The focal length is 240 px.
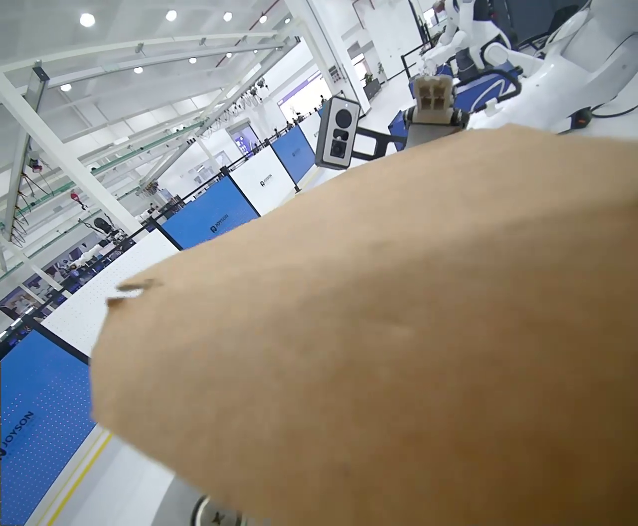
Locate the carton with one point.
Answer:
(399, 323)

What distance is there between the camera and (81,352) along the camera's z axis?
6.579 ft

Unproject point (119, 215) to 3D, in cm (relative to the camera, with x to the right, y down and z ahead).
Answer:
(-212.2, -60.0, 256.5)

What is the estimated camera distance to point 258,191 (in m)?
4.000

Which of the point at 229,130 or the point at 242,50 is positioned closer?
the point at 242,50

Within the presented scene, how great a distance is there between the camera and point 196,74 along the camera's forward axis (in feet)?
19.059

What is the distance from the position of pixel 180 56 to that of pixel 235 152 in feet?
8.888

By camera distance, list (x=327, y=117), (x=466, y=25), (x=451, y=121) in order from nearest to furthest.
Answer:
(x=451, y=121), (x=327, y=117), (x=466, y=25)

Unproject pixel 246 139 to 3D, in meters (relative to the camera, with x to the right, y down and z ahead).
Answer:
(-1.869, -3.827, 6.912)

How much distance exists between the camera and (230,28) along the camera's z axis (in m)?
5.396

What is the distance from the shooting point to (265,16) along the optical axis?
605.0cm

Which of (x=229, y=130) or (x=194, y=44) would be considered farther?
(x=229, y=130)

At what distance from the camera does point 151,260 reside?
8.435ft

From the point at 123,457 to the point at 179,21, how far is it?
22.874 feet

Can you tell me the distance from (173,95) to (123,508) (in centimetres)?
727.3

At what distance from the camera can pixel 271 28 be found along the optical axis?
20.397 feet

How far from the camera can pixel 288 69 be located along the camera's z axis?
672.5cm

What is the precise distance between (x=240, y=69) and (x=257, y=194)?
5222 millimetres
